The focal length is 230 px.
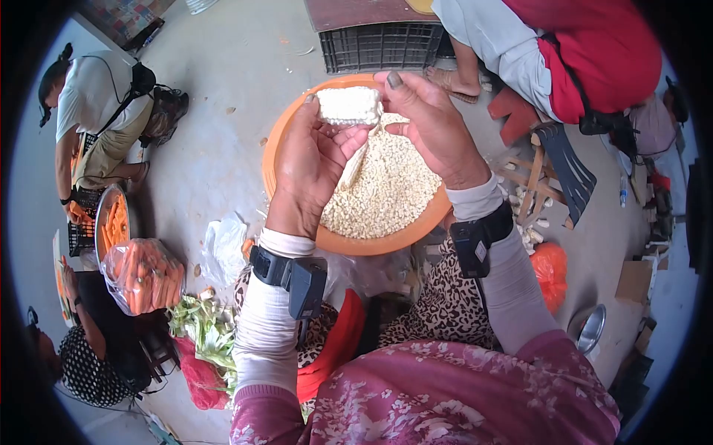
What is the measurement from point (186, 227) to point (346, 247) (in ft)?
2.274

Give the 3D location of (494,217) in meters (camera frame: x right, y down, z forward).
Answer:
(0.148, 0.001, 0.215)

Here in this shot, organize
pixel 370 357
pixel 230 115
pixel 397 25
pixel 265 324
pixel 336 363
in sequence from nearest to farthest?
1. pixel 265 324
2. pixel 370 357
3. pixel 336 363
4. pixel 397 25
5. pixel 230 115

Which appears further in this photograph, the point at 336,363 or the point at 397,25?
the point at 397,25

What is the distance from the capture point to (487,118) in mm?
749

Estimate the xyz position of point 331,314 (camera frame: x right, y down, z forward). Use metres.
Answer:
(-0.052, 0.190, 0.413)

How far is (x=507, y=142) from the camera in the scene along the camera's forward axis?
2.336 feet

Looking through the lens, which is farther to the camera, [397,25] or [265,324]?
[397,25]

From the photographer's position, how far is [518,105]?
55.9 cm

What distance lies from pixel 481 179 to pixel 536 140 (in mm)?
408

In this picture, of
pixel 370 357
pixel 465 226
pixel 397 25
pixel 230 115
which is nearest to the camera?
pixel 465 226

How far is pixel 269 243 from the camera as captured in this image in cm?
21.9

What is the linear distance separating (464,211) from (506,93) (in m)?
0.696

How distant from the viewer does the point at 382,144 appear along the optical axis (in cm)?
63.9

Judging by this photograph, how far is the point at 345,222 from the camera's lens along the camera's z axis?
0.613m

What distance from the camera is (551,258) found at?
607mm

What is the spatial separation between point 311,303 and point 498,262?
21.3 cm

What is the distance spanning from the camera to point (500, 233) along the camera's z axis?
8.63 inches

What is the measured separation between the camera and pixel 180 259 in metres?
0.716

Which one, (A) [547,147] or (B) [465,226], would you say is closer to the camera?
(B) [465,226]

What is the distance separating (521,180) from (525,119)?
0.213 meters

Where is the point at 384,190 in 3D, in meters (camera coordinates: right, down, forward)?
(0.076, -0.076, 0.649)

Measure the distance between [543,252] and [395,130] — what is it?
801 mm
